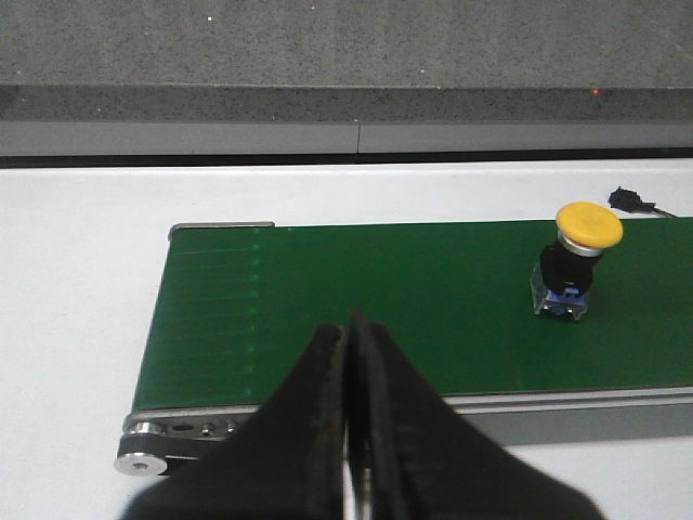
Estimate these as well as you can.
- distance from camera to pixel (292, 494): 0.057 m.
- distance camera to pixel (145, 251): 0.477 m.
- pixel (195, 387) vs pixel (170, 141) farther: Pixel (170, 141).
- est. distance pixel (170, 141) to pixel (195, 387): 0.323 m.
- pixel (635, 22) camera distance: 0.650 m.
